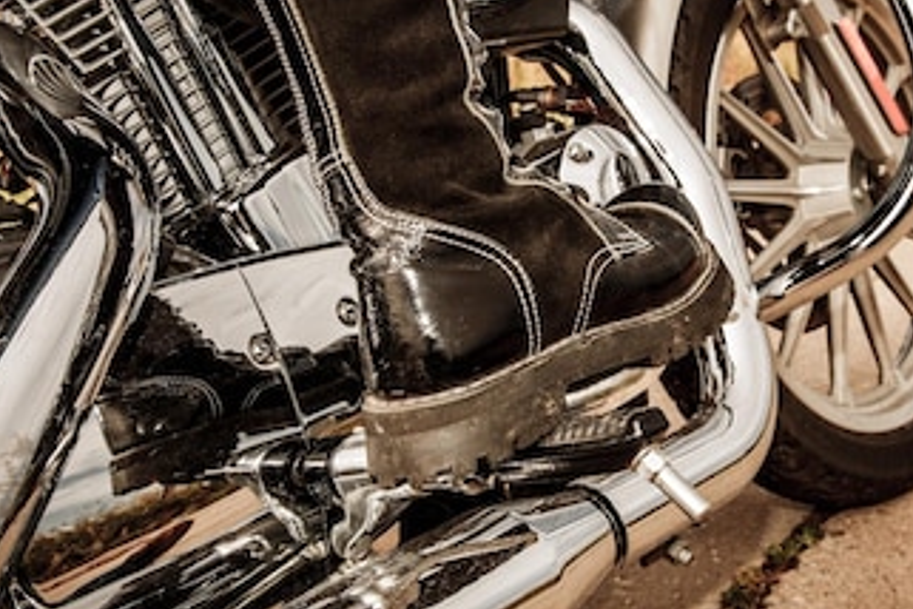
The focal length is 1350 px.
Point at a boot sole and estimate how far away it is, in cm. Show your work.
Location: (527, 394)
Opposite edges: (371, 470), (732, 294)
Apparent size = √((732 − 371)² + (470 − 294)²) = 402 px
Actual size ≈ 23.9 cm
Depth = focal length × actual size / apparent size = 1350 × 23.9 / 402 = 80.3 cm
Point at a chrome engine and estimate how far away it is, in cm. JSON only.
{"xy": [209, 155], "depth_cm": 89.7}
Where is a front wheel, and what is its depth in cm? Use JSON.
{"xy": [820, 186], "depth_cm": 133.5}
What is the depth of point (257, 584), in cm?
85.3
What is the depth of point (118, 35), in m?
0.858
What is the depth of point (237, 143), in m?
0.903
